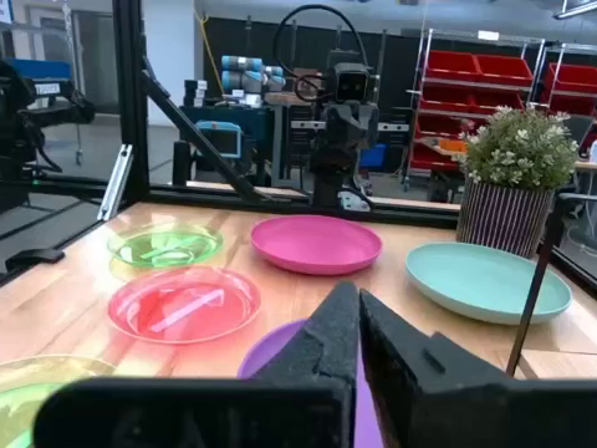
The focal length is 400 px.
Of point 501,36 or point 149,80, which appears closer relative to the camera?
point 149,80

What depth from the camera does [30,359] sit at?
34.4 cm

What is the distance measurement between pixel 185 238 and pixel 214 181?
0.33 meters

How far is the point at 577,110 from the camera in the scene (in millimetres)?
4051

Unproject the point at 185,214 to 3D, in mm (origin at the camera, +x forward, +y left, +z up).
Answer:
(725, 200, 16)

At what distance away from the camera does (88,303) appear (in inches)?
17.04

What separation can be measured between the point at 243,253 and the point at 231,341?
0.21 metres

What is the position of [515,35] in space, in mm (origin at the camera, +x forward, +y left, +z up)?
(4424, -2445, 2123)

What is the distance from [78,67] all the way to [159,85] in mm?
4532

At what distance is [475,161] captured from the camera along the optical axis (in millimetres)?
613

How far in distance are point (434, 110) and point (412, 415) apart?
447.1 cm

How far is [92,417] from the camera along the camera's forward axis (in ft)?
0.12

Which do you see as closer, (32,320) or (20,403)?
(20,403)

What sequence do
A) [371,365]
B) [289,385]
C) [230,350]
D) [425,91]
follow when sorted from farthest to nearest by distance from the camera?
1. [425,91]
2. [230,350]
3. [371,365]
4. [289,385]

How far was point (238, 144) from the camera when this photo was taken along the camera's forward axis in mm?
2776

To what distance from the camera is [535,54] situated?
420.9 centimetres

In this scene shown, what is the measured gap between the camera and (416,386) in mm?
60

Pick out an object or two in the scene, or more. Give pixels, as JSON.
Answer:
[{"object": "central purple plate", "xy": [264, 352]}]
